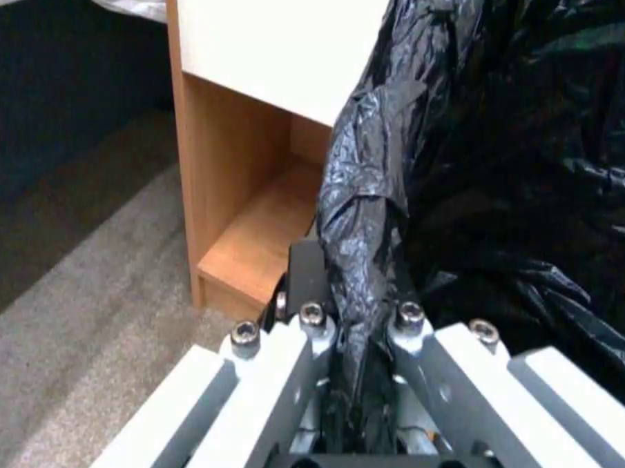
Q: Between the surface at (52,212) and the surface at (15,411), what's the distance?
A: ~12.2 in
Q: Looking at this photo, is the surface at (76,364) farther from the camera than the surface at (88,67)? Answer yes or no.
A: Yes
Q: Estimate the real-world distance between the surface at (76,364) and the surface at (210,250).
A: ~8.2 in
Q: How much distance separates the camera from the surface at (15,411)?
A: ~15.8 in
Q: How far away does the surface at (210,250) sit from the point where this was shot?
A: ~19.7 in
